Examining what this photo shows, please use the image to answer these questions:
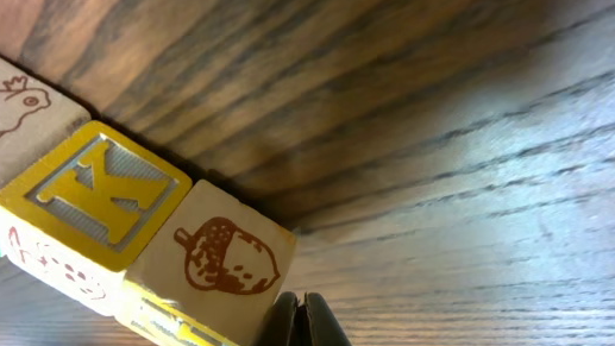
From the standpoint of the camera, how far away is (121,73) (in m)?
0.086

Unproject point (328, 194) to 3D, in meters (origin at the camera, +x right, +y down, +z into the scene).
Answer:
(0.005, 0.005, 0.094)

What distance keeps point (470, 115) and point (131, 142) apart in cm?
7.8

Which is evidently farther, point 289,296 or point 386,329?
point 386,329

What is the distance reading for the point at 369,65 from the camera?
0.229ft

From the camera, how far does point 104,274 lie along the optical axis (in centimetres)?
8.2

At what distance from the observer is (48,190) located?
0.082 meters

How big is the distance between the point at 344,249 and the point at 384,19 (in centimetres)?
6.3

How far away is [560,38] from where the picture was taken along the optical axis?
0.059 m

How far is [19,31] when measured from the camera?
0.086 m

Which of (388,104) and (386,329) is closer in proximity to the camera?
(388,104)

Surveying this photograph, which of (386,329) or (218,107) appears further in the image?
(386,329)

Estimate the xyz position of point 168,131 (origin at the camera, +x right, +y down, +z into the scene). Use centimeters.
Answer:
(-3.4, -1.0, 9.4)

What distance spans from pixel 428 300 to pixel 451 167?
0.160 ft

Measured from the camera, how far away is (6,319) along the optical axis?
9.99 inches

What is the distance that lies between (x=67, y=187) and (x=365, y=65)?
6.9cm

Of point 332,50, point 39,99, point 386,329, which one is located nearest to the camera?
point 332,50

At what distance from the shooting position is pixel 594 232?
0.263 ft

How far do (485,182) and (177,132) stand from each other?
0.071 metres

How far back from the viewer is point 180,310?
3.22 inches

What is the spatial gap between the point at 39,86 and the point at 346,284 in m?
0.098

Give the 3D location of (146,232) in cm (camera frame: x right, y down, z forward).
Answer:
(-3.7, 1.4, 8.7)

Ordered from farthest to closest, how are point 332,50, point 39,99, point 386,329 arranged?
point 386,329 > point 39,99 > point 332,50
